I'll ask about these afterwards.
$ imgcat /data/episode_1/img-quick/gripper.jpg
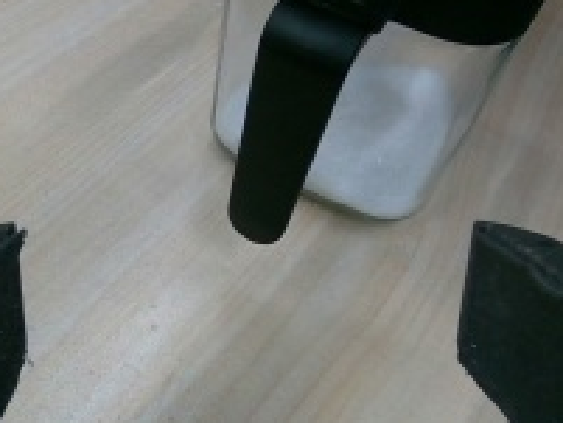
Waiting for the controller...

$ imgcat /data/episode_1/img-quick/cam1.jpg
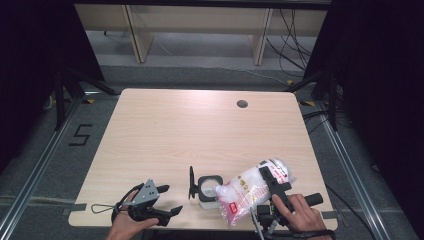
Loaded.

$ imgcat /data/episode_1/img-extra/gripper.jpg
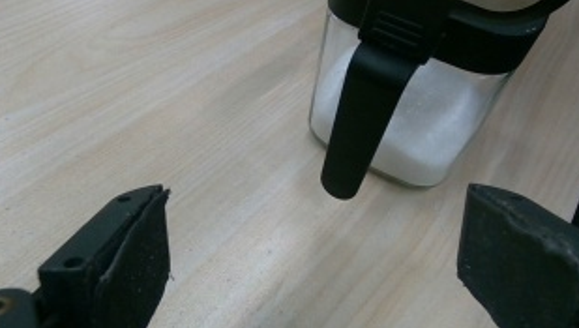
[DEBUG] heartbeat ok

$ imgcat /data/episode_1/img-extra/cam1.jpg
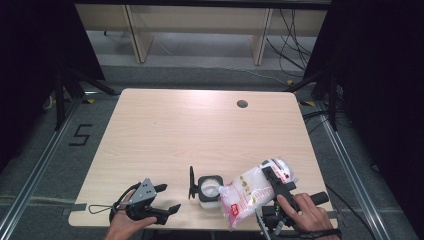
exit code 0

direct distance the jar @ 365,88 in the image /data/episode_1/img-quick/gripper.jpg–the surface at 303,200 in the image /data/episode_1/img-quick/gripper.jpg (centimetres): 4.8
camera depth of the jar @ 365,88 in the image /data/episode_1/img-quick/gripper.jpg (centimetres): 15.5
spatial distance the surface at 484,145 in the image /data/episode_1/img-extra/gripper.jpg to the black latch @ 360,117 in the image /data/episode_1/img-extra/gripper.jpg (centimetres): 11.2
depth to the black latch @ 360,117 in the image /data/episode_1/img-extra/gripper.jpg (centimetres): 13.6
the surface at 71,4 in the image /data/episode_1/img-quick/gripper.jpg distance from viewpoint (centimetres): 23.6
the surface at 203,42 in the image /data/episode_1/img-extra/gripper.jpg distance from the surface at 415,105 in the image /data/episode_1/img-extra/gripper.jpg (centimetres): 14.6
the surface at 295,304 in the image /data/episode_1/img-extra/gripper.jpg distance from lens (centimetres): 14.8
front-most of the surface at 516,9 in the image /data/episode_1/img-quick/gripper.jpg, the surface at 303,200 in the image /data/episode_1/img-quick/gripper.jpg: surface at 516,9 in the image /data/episode_1/img-quick/gripper.jpg
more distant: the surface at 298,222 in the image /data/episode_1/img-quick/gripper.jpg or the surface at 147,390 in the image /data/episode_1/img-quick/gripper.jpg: surface at 298,222 in the image /data/episode_1/img-quick/gripper.jpg
